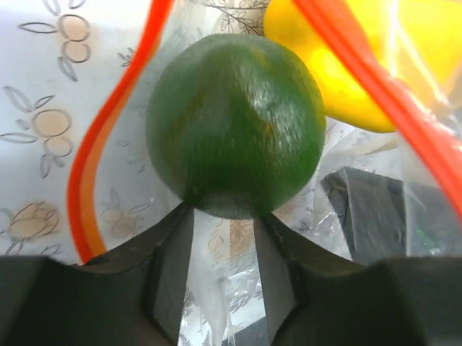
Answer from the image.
From the end effector fingertips to the yellow pepper it is 111 mm.
